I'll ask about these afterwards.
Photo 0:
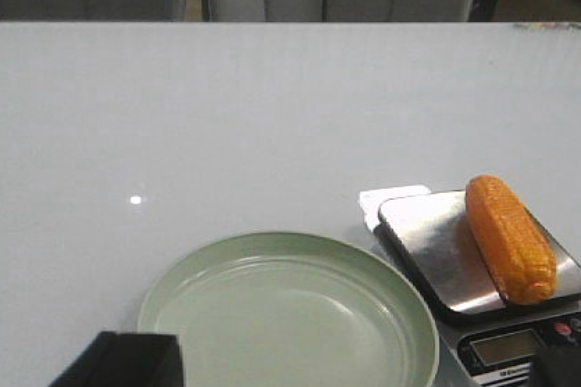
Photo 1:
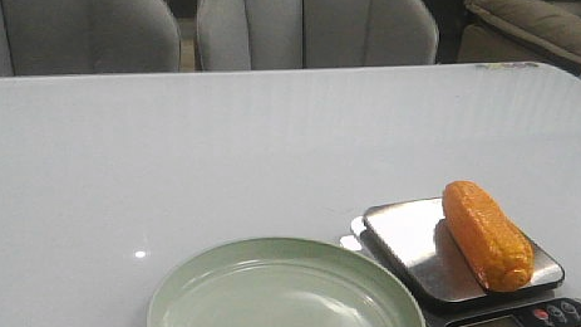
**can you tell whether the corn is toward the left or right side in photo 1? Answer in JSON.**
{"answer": "right"}

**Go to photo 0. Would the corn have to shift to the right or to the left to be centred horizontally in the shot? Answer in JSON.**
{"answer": "left"}

